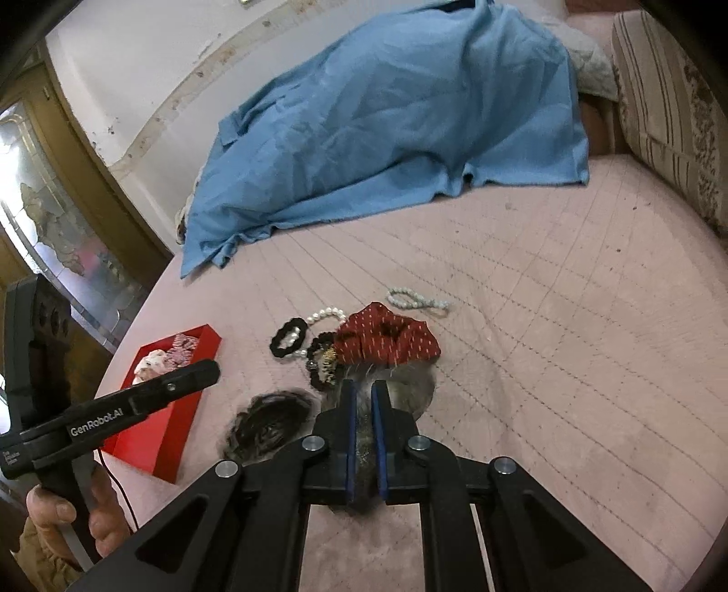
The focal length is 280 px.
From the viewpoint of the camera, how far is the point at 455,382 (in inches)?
8.45

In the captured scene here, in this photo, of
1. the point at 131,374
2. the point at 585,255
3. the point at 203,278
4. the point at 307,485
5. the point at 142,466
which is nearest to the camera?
the point at 307,485

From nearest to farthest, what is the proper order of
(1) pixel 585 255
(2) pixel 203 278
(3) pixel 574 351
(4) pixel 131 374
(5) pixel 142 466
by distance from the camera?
(3) pixel 574 351 < (1) pixel 585 255 < (5) pixel 142 466 < (4) pixel 131 374 < (2) pixel 203 278

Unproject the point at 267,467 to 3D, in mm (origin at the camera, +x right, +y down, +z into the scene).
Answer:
(-25, 42, 66)

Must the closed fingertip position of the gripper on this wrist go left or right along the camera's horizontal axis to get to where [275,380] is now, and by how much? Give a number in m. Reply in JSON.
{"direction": "left", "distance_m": 0.094}

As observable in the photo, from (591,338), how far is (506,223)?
19.2 centimetres

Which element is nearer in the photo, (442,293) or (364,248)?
(442,293)

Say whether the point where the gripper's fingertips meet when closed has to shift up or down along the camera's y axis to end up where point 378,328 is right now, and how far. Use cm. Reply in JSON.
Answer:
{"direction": "up", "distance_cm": 2.4}

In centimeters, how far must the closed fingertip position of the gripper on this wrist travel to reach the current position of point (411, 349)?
11.0

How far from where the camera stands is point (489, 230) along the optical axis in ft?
1.028

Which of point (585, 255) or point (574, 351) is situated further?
point (585, 255)

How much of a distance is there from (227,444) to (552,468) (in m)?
0.300

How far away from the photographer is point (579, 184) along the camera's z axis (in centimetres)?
29.5

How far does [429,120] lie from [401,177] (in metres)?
0.120

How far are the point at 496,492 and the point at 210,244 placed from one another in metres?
0.762

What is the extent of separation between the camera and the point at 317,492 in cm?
6.2

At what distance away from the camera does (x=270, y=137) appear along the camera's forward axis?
20.75 inches

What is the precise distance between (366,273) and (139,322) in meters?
0.739

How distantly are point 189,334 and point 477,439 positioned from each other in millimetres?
420

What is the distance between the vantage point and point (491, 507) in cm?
5.4

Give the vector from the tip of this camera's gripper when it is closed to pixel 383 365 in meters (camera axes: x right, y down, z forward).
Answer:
(0.019, 0.005, 0.094)

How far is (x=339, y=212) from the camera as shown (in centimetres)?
49.5

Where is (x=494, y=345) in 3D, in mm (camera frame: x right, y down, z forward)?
(116, 27, 218)

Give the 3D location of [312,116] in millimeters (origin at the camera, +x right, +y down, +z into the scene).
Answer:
(-87, -366, 418)

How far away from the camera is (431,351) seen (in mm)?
231

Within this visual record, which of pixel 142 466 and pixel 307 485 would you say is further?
pixel 142 466

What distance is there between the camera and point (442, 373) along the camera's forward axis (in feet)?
0.738
